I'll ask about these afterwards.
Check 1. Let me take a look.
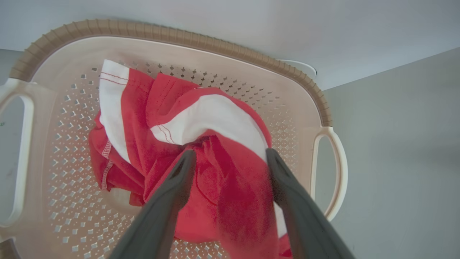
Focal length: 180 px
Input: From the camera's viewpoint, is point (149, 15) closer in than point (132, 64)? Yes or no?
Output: yes
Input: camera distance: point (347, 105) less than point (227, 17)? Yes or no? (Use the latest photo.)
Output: no
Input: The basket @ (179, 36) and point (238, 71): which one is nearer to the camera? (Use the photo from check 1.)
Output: the basket @ (179, 36)
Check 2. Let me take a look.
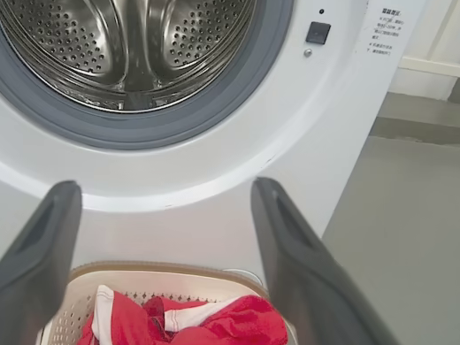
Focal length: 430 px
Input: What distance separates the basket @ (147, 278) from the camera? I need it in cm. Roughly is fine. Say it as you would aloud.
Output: fifty-nine centimetres
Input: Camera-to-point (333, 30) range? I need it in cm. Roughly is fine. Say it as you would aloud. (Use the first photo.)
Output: eighteen centimetres
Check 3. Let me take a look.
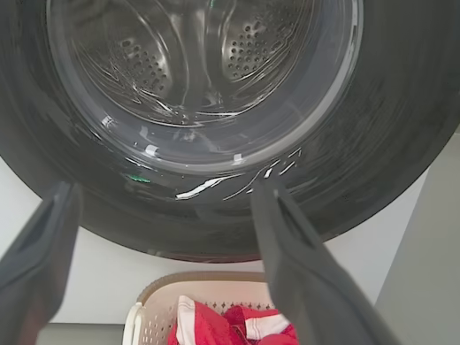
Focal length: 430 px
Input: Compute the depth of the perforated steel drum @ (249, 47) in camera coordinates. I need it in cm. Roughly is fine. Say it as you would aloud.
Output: fifty centimetres
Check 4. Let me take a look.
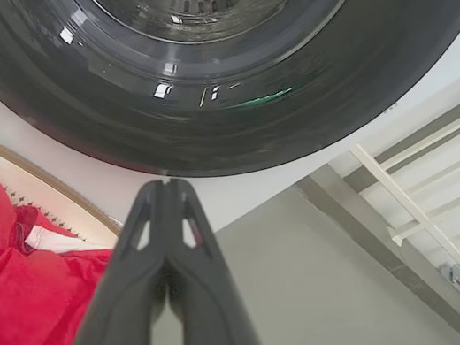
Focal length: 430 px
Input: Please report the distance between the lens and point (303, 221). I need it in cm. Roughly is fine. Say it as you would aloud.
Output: one hundred sixty centimetres
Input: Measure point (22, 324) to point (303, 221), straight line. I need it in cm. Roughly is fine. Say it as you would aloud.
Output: one hundred twenty-five centimetres
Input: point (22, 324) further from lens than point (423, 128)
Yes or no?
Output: no
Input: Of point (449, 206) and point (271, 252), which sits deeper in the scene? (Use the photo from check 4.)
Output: point (449, 206)
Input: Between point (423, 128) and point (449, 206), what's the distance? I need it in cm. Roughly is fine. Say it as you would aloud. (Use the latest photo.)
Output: thirty-seven centimetres
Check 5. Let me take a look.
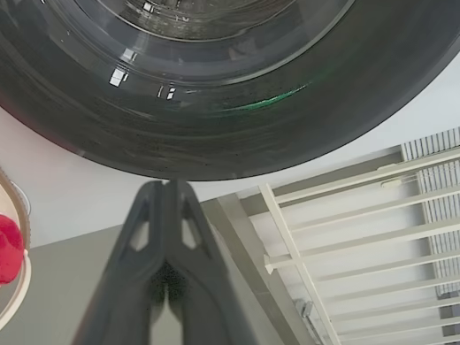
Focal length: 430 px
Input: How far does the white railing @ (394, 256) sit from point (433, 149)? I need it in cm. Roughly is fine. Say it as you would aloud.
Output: sixty centimetres
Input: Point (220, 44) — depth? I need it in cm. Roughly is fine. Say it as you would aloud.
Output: forty-five centimetres
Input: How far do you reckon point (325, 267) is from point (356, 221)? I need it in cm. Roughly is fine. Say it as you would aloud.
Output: thirty-one centimetres
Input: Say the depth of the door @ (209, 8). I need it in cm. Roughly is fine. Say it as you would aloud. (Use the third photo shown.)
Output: forty-eight centimetres
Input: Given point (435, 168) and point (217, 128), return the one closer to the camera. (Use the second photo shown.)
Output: point (217, 128)
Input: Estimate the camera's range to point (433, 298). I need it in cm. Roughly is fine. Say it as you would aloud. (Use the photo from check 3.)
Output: eighty-six centimetres
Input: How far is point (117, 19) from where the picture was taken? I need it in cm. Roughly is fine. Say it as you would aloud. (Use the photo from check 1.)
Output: sixteen centimetres
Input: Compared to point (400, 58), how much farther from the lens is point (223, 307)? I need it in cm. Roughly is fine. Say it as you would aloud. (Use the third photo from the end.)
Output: nineteen centimetres
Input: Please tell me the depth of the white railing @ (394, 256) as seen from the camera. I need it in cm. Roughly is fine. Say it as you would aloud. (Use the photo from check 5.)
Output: two hundred eleven centimetres
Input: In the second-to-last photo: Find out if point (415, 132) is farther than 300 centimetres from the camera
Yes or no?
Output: no
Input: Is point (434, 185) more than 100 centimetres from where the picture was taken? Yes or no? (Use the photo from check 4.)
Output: yes
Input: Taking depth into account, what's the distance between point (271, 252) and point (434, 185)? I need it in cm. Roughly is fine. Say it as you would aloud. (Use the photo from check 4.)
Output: one hundred centimetres
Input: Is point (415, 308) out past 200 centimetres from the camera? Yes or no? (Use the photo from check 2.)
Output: no
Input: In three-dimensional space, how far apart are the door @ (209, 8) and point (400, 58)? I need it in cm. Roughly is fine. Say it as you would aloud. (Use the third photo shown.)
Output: twenty-one centimetres
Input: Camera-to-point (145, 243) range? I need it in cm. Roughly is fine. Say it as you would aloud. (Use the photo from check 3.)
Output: fifty-three centimetres
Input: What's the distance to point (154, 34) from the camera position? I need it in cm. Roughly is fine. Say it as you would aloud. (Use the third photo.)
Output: forty-nine centimetres
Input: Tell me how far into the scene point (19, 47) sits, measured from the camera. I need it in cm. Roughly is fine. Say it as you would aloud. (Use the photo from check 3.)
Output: forty-two centimetres
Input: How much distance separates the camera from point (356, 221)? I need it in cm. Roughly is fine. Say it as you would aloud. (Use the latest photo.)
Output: one hundred ninety-nine centimetres
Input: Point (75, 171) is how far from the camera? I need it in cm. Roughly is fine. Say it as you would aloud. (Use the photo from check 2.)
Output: fifty-two centimetres
